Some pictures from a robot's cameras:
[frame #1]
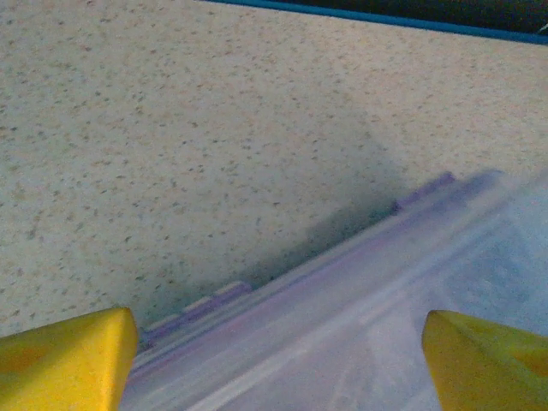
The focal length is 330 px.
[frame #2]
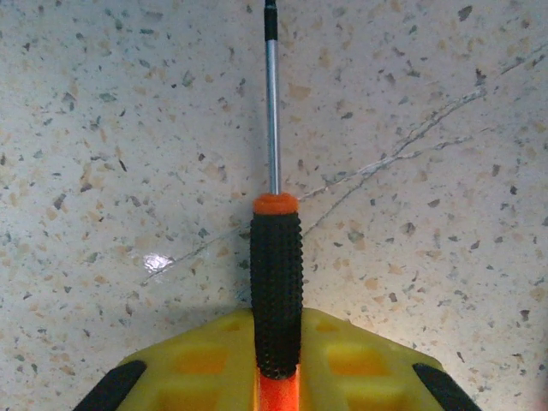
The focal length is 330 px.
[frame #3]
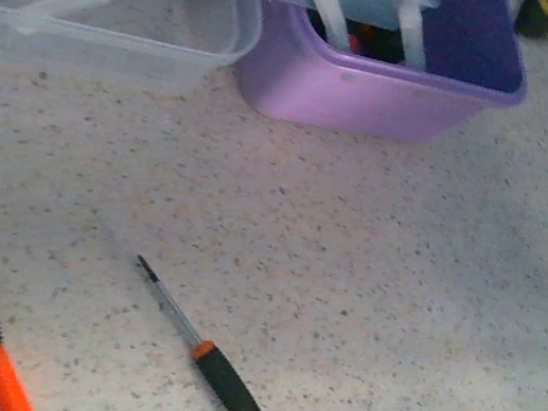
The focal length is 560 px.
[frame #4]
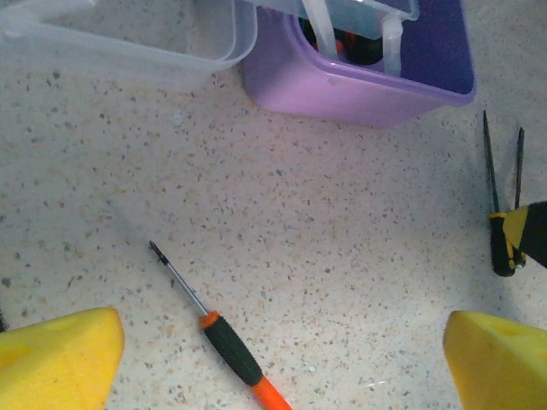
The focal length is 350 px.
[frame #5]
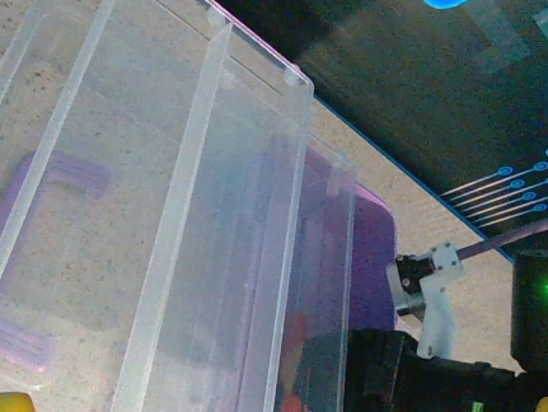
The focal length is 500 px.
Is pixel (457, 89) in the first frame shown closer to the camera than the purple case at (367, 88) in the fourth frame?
No.
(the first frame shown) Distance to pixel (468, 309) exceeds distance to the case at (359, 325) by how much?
About 1.5 inches.
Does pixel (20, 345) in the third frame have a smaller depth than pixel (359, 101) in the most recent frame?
Yes.
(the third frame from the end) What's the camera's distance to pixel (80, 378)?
About 8.9 inches.
